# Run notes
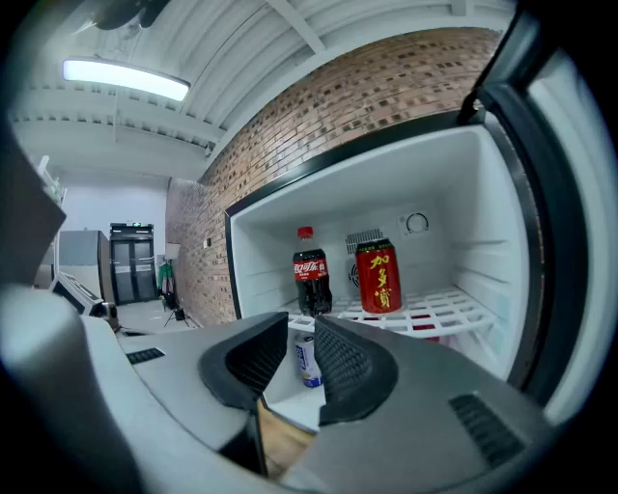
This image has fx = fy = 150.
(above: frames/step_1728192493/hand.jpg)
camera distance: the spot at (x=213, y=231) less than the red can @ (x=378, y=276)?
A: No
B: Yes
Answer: A
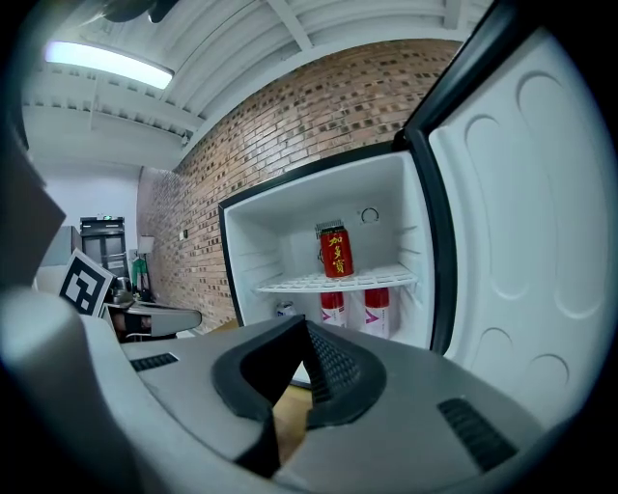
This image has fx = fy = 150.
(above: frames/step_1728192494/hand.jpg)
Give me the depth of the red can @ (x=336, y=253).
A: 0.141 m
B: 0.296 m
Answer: B
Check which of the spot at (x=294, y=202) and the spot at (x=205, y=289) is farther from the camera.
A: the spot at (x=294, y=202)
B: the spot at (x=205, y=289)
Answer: B
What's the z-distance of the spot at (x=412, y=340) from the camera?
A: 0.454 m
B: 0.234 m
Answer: B
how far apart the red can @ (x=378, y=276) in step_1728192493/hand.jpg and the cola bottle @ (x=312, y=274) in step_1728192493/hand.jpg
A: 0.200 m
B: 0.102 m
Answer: B
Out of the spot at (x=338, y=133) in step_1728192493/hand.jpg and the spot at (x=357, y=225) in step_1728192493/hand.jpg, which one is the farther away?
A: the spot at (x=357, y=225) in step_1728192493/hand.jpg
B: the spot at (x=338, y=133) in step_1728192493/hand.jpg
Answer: B
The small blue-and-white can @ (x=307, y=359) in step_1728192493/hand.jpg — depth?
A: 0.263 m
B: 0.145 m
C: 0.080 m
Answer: A
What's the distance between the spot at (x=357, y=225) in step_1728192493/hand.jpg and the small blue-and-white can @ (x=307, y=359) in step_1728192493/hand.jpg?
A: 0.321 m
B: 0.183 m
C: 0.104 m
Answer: A
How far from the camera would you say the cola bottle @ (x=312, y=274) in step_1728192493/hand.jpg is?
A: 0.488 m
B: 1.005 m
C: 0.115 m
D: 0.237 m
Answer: D
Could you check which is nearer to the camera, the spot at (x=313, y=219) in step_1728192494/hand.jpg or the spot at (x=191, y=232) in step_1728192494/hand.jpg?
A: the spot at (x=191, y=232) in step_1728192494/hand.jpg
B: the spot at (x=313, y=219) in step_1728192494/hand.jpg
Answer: B
